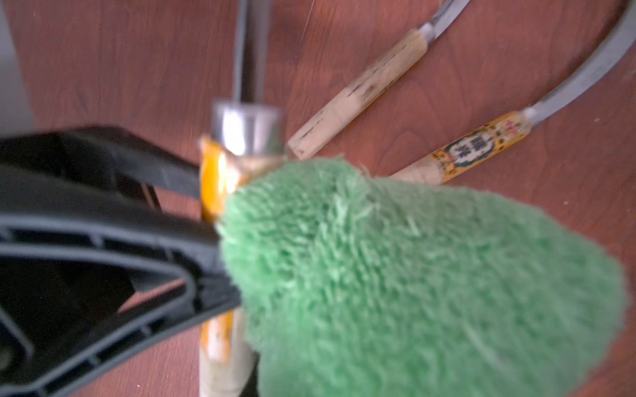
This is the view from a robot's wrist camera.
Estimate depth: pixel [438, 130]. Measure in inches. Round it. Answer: 7 inches
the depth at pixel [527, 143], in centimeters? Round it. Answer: 17 centimeters
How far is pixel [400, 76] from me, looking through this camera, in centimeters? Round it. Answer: 19 centimeters
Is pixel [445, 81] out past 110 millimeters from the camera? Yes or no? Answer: Yes
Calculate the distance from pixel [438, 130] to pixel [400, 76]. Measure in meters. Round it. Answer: 0.05 meters
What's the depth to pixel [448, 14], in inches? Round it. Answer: 7 inches
